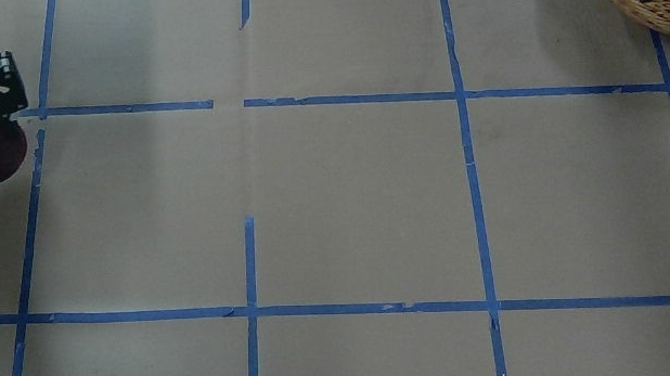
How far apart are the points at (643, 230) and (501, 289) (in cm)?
16.8
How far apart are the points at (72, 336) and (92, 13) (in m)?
0.392
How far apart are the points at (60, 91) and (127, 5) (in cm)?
13.9
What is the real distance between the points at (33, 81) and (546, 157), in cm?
59.7
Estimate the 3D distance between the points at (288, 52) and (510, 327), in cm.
38.7
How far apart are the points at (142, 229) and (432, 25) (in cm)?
41.9
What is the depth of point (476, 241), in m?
0.804
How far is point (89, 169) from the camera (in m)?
0.865
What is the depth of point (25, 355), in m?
0.777
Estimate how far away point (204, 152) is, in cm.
86.1
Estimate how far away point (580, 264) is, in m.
0.790
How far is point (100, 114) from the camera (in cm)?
89.0
